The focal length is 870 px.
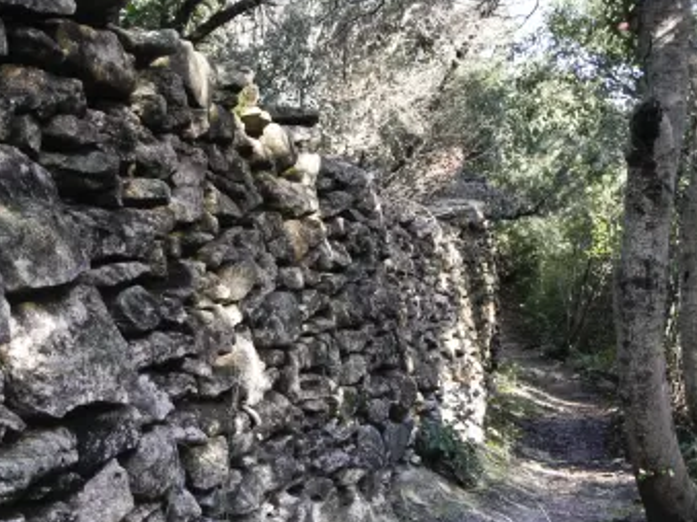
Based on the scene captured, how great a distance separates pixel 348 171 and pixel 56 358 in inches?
168

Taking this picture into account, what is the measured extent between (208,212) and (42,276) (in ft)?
5.01

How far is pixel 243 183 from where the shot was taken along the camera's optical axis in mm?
4596

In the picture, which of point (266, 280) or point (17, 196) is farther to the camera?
point (266, 280)

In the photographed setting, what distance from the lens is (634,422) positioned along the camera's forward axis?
5771 millimetres

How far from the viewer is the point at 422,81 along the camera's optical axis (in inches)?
526

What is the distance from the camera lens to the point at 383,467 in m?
6.62

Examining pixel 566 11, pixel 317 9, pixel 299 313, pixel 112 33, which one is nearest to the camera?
pixel 112 33

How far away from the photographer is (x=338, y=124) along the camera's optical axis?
1227 cm

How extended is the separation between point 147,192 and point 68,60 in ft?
2.02

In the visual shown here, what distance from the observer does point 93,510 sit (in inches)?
102

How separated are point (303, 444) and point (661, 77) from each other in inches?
135

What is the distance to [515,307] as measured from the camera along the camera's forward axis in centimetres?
2305

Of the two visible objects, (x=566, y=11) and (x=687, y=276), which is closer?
(x=687, y=276)

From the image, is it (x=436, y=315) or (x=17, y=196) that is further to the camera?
(x=436, y=315)

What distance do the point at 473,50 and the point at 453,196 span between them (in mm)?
2543

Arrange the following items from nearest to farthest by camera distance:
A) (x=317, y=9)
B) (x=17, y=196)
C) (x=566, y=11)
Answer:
(x=17, y=196) → (x=317, y=9) → (x=566, y=11)

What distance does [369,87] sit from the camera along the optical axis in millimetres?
12629

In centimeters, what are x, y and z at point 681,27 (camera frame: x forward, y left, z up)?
(580, -226, 159)

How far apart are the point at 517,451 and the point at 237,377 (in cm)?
695

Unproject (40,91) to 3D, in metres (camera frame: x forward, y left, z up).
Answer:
(2.87, 0.96, 0.53)

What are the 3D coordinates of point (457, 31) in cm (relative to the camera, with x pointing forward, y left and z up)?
(1385, -175, 362)

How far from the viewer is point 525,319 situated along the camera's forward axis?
2180cm
